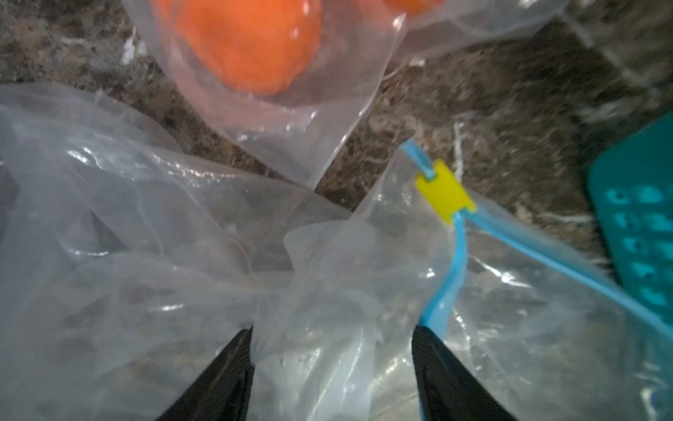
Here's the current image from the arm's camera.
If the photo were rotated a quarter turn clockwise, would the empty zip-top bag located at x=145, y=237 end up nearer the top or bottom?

top

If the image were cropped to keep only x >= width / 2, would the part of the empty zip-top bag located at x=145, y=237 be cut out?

yes

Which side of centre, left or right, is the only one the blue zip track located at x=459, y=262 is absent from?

left

